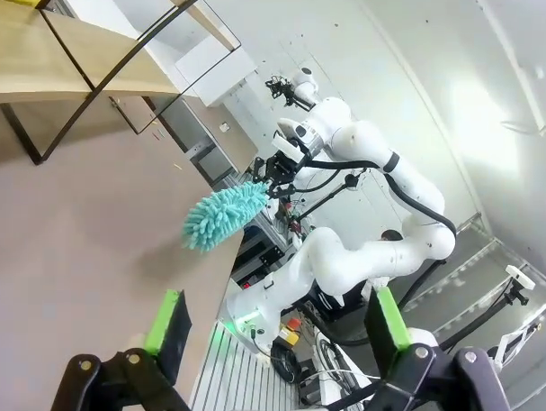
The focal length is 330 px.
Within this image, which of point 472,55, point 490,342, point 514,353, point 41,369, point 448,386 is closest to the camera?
point 448,386

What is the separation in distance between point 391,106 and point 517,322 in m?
2.234

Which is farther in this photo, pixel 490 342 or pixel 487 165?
pixel 487 165

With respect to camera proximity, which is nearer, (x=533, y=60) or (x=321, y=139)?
(x=321, y=139)

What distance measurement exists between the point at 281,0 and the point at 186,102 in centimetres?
175.4

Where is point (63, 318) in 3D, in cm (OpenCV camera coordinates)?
(-25.9, 13.9, 32.8)

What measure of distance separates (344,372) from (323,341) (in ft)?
0.490

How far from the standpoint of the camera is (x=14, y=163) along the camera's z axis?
1.247ft

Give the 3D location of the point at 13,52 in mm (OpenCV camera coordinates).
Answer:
(-300, -178, 261)

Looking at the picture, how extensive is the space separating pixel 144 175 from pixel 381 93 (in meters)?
2.793

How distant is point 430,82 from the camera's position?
269.9 centimetres

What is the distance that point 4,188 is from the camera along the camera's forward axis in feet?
1.119

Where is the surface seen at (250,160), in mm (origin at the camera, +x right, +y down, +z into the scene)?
(-163, -324, 2360)

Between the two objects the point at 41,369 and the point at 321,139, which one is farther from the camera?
the point at 321,139

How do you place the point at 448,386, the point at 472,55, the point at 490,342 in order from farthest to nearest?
the point at 472,55
the point at 490,342
the point at 448,386

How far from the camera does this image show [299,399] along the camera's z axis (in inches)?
36.28

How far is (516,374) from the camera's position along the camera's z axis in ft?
4.719

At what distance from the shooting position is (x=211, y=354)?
744 mm

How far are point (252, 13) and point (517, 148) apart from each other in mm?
2668

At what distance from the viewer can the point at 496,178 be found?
2.521 m

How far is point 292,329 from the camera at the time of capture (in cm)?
103.5

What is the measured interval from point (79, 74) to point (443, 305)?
273.7 cm

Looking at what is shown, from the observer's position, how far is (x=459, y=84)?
2.324 metres
